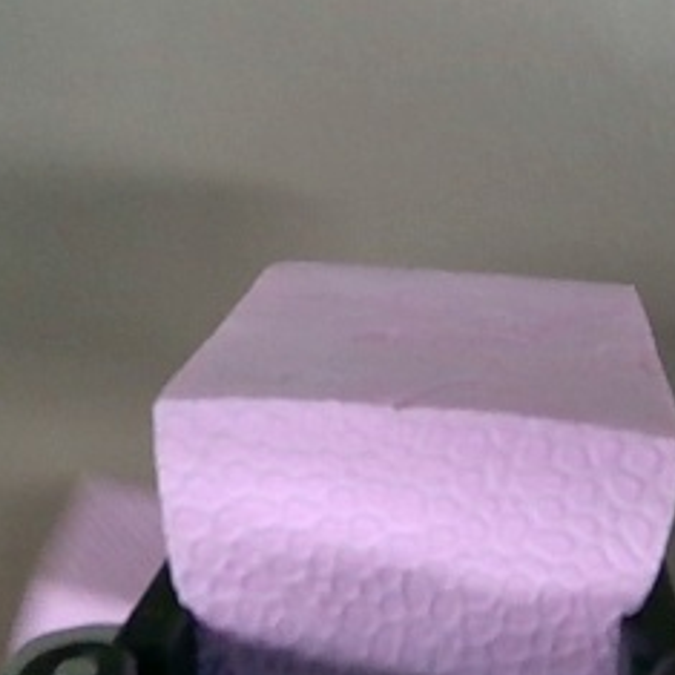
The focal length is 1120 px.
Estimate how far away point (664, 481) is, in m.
0.123
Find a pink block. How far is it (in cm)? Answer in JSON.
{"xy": [420, 466], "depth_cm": 12.2}
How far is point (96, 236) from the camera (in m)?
0.305
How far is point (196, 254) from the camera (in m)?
0.310
